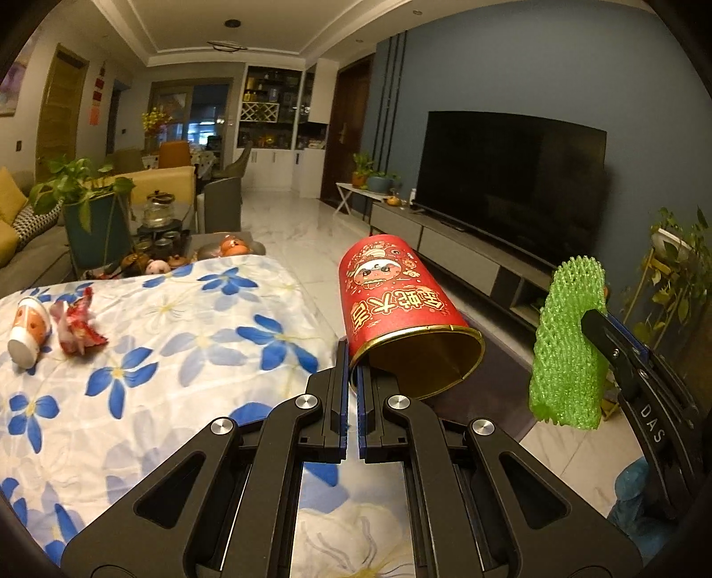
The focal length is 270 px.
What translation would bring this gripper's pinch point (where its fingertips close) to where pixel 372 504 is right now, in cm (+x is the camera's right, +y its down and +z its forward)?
(1.4, 11.8, 1.2)

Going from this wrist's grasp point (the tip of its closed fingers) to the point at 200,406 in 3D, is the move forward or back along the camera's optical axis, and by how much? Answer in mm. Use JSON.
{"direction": "forward", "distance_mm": 53}

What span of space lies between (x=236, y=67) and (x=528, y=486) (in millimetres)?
5281

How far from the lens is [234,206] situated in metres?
1.90

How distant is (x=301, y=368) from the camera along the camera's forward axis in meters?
0.26

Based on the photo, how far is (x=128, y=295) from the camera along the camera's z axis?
31.8 cm

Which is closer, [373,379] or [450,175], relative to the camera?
[373,379]

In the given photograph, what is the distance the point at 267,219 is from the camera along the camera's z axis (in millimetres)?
2831

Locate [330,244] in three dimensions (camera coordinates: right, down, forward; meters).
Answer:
(-0.193, -0.343, 2.303)

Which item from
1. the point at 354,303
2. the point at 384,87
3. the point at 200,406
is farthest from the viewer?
the point at 384,87

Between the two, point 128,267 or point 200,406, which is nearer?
point 200,406

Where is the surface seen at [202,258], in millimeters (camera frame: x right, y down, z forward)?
(-434, -76, 694)

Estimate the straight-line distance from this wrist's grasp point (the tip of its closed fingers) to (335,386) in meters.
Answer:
0.04

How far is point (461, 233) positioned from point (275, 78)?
4.25 meters

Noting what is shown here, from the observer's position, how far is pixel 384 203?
7.584 ft

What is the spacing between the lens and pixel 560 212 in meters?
1.12

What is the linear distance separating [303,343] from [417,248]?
5.457ft

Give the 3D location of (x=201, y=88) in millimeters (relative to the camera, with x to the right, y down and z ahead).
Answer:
(-2564, -3310, 3148)

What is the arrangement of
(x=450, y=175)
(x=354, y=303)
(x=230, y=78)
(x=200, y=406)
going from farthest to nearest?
(x=230, y=78), (x=450, y=175), (x=200, y=406), (x=354, y=303)

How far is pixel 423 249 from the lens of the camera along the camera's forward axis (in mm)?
1804

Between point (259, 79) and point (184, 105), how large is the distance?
4.483ft

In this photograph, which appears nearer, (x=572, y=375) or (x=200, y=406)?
(x=572, y=375)

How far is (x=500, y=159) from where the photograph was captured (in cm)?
139.4

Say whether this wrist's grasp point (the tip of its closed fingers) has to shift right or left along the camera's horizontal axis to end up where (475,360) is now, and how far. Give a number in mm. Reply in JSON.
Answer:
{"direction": "right", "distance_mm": 60}

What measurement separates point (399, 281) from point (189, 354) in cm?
22.9

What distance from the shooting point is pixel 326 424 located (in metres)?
0.07

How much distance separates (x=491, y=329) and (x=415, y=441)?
150.5cm
